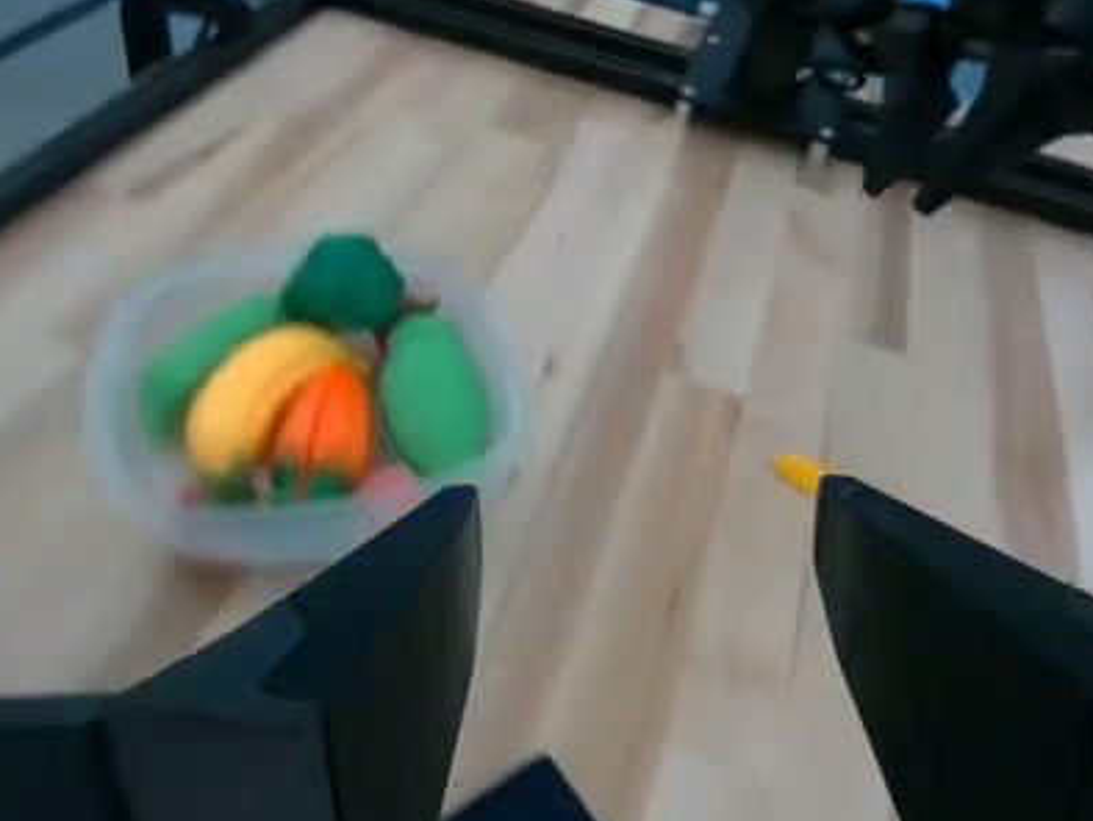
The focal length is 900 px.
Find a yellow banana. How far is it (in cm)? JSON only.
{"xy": [239, 400], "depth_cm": 37.4}
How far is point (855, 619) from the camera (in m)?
0.093
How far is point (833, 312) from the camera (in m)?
0.553
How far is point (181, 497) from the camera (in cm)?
35.2
